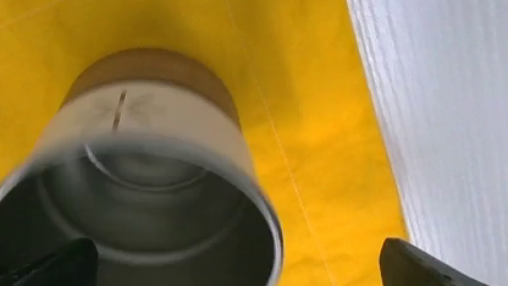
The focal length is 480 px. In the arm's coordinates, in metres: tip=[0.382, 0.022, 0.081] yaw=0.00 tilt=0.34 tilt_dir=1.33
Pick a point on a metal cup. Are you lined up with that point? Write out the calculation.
Metal cup: pixel (139, 169)
Going straight down, the gripper lands at: (233, 210)
Gap right in the image ≈ -0.037 m
Gap up in the image ≈ -0.007 m, ignoring height (the point only appears above the landing spot because of the viewpoint)
Image right, in the arm's axes = (cos(yaw), sin(yaw)) = (cos(0.00), sin(0.00)) = (1.000, 0.000)
Image up, in the arm's axes = (-sin(yaw), cos(yaw)) = (0.000, 1.000)
Move = gap right × image right + gap up × image up = -0.037 × (1.000, 0.000) + (-0.007) × (0.000, 1.000) = (-0.037, -0.007) m
Target = tip + move = (0.382, 0.022) + (-0.037, -0.007) = (0.345, 0.015) m
Distance to move = √((-0.037)² + (-0.007)²) = 0.038 m
Lined up (within 0.02 m)? 0.038 ≥ 0.02, so no
